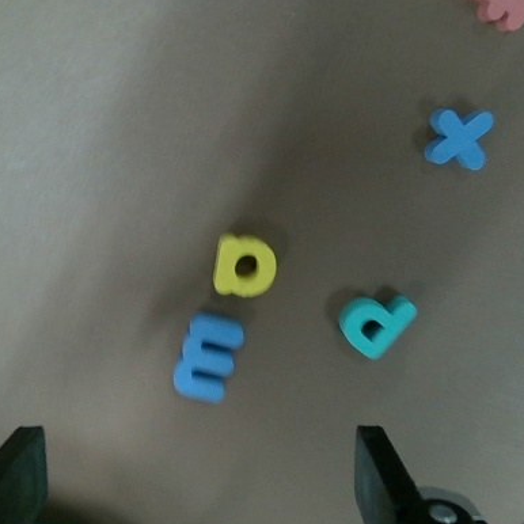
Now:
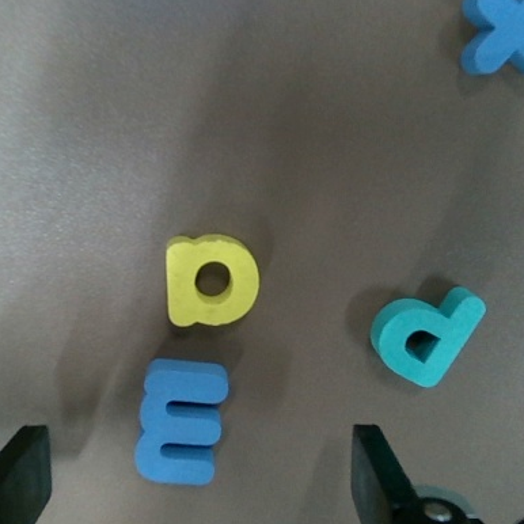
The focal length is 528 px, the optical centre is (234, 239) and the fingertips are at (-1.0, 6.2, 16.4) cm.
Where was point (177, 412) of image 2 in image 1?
[207, 350]
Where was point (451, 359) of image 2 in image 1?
[389, 342]
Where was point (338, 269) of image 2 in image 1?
[326, 271]
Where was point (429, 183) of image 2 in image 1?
[393, 225]
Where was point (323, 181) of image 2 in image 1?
[326, 213]
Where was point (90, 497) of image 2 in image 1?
[137, 399]
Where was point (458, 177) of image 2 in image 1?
[411, 224]
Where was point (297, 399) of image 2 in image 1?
[286, 354]
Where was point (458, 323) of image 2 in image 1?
[397, 319]
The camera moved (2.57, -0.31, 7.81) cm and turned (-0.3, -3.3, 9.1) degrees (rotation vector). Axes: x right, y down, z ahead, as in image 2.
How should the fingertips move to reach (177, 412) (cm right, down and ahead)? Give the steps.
Same point in image 1: (207, 350)
Lens distortion: small
Corrected for the turn = (207, 350) rotated by (0.3, 3.3, -9.1) degrees = (255, 348)
Shift in x = 255 - 177 = 78 px
Pixels from centre = 255 - 234 = 21 px
Depth = (focal length * move right - pixels from centre * move ahead) / shift = (528 * 2.57 - 21 * 7.81) / 78 = (1356.96 - 164.01) / 78 = 1192.95 / 78 = 15.3 cm
Right of the camera = (x - centre x) * depth / focal length = (177 - 234) * 15.3 / 528 = -1.7 cm
Down from the camera = (y - centre y) * depth / focal length = (412 - 239) * 15.3 / 528 = 5.0 cm
From the fingertips = (right, down, depth) - fingertips = (-1.7, 5.0, 15.3) - (-1.0, 6.2, 16.4) = (-0.7, -1.2, -1.1) cm
Between the fingers? maybe
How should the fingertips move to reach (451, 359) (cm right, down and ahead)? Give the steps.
Same point in image 1: (389, 342)
Lens distortion: small
Corrected for the turn = (389, 342) rotated by (0.3, 3.3, -9.1) degrees = (437, 312)
Shift in y = 312 - 359 = -47 px
Pixels from centre = 312 - 239 = 73 px
Depth = (focal length * move down - pixels from centre * move ahead) / shift = (528 * (-0.31) - 73 * 7.81) / (-47) = (-163.68 - 570.13) / (-47) = -733.81 / (-47) = 15.6 cm
Right of the camera = (x - centre x) * depth / focal length = (451 - 234) * 15.6 / 528 = 6.4 cm
Down from the camera = (y - centre y) * depth / focal length = (359 - 239) * 15.6 / 528 = 3.5 cm
From the fingertips = (right, down, depth) - fingertips = (6.4, 3.5, 15.6) - (-1.0, 6.2, 16.4) = (7.4, -2.7, -0.8) cm
Between the fingers? no
